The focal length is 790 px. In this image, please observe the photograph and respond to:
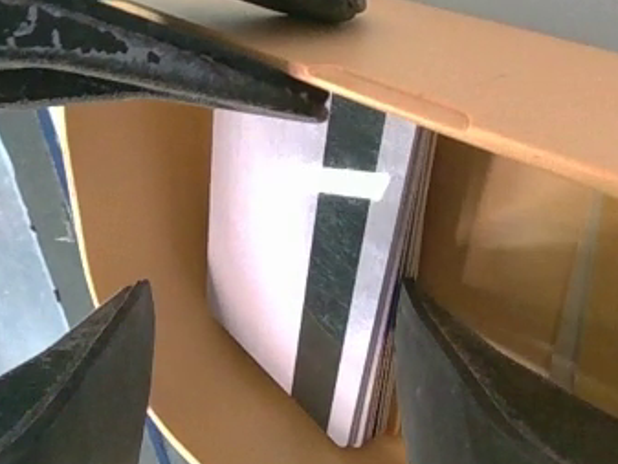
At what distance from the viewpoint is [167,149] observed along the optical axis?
180mm

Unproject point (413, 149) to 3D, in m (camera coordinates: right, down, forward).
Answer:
(0.017, -0.014, 0.130)

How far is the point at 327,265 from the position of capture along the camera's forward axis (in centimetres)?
15.5

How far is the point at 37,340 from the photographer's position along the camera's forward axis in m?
0.438

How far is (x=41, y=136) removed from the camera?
29.8cm

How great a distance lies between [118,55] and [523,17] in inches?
2.57

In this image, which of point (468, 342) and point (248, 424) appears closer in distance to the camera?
point (468, 342)

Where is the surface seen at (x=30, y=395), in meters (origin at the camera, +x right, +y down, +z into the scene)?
(-0.032, 0.019, 0.091)

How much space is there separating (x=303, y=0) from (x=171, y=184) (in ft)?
0.276

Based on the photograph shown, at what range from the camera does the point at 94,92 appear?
0.391 ft

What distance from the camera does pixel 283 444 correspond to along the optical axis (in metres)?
0.172

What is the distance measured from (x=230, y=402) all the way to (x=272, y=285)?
3.0 centimetres

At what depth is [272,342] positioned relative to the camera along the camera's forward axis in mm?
179

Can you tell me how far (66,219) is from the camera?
31.5 cm

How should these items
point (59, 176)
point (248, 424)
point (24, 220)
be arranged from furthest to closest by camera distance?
point (24, 220), point (59, 176), point (248, 424)

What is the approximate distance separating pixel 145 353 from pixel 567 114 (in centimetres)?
8.3

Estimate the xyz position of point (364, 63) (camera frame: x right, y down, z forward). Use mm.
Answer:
(7, -22, 103)

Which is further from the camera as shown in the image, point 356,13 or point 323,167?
point 323,167

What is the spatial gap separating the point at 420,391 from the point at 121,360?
46 mm

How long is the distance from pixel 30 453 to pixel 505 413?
0.165 feet

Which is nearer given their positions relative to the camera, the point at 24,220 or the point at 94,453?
the point at 94,453

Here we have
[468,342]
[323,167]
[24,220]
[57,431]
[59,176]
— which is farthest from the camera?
[24,220]

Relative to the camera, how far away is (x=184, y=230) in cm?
18.8
